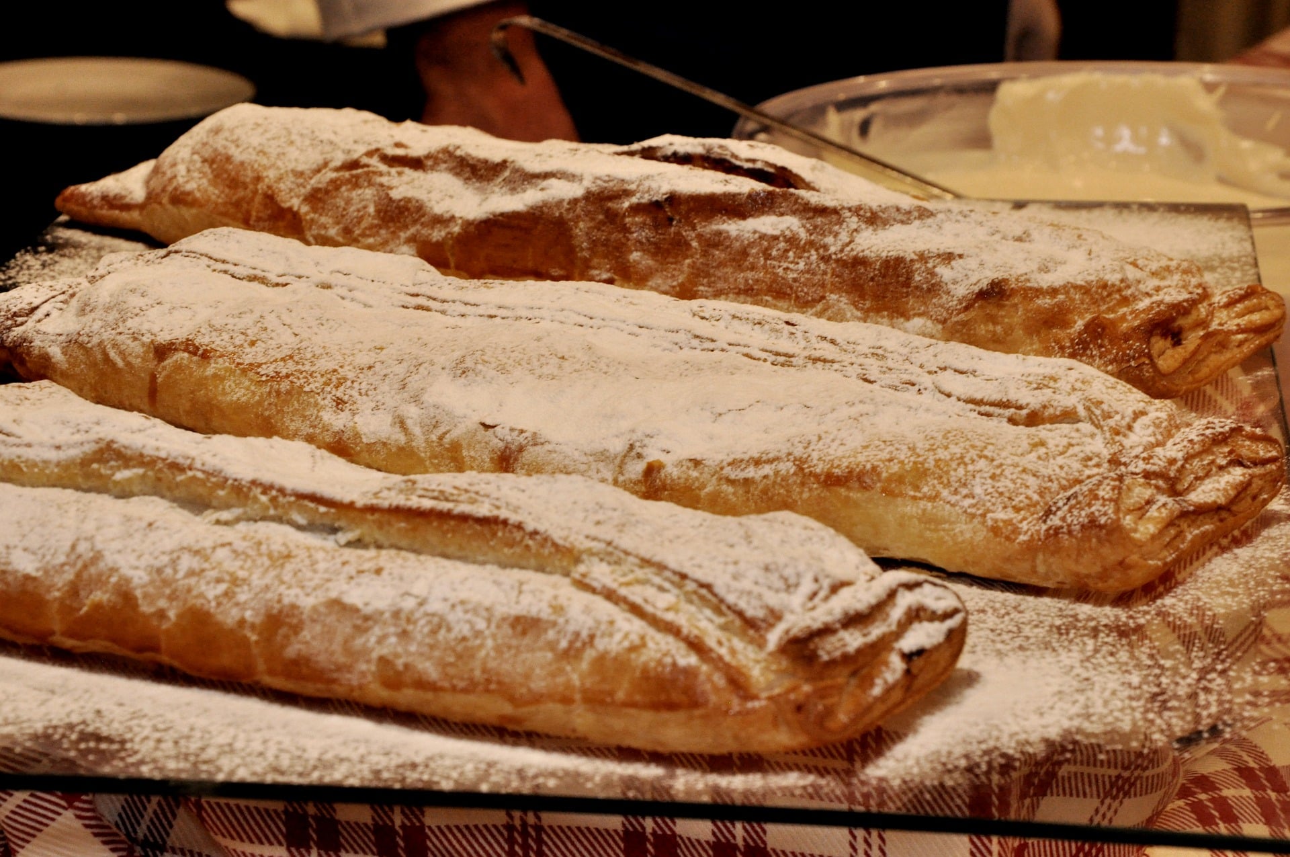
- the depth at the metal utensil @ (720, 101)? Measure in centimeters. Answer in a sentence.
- The distance from the camera to the metal utensil @ (720, 101) is 72.4 centimeters.
